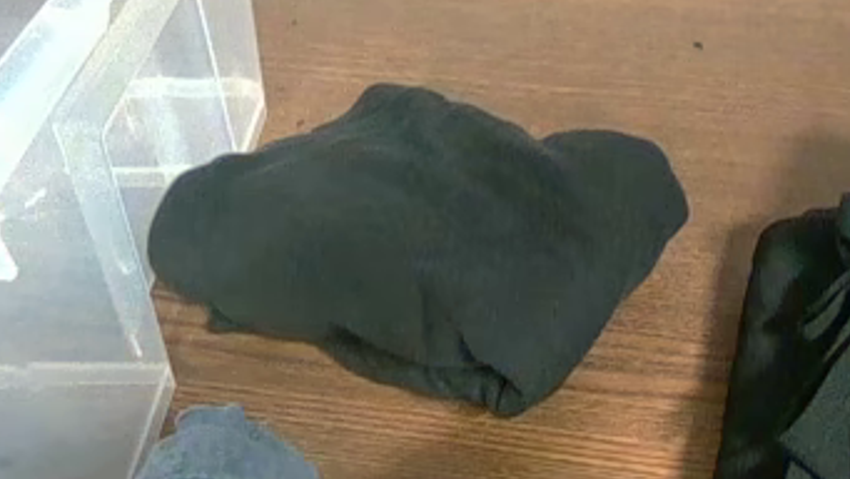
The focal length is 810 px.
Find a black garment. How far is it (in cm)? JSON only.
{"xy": [427, 240], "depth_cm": 26.9}
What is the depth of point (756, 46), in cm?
43.9
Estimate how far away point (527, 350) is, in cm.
25.4
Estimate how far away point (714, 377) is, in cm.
28.1
